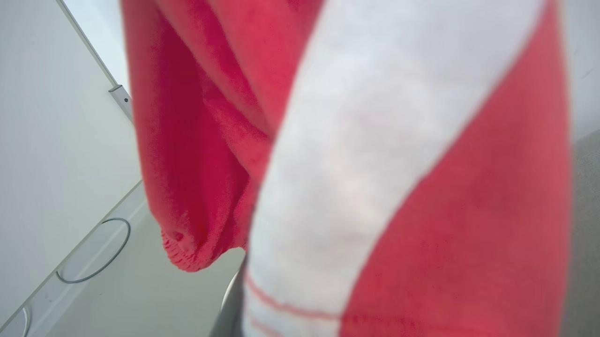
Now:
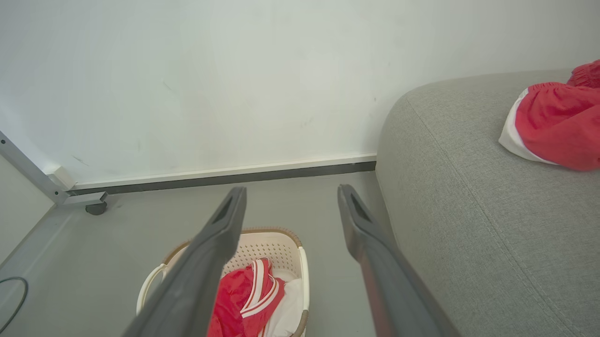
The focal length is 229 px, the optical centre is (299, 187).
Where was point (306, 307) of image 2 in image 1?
out of view
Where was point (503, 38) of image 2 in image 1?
out of view
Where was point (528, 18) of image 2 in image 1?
out of view
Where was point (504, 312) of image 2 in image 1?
out of view
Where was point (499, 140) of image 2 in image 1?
out of view
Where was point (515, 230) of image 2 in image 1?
out of view
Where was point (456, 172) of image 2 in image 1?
out of view
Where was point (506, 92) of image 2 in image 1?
out of view
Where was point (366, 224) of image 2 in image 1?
moved
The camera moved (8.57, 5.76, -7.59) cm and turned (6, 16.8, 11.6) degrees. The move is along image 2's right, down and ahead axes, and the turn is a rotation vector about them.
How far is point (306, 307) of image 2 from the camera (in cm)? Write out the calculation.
Match in image 1: out of view, so can't triangulate
Depth ~ 37.6 cm
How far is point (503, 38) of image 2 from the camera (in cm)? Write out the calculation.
Match in image 1: out of view, so can't triangulate
Depth ~ 50.0 cm
